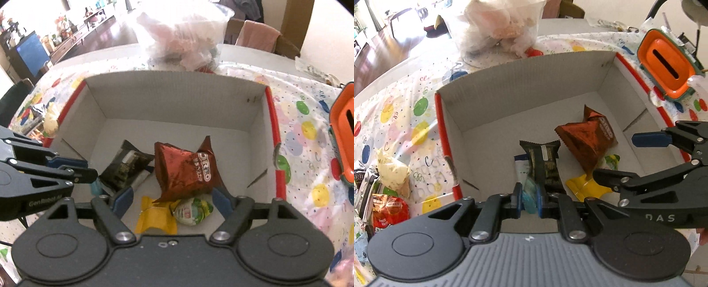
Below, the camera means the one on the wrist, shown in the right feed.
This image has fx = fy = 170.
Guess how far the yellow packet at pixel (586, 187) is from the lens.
219 mm

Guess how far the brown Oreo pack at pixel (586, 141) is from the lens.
214 mm

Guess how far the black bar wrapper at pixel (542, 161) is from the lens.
202 mm

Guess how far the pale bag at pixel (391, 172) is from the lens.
185 mm

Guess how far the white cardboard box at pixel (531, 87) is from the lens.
236 mm

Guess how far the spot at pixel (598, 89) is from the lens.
301 mm

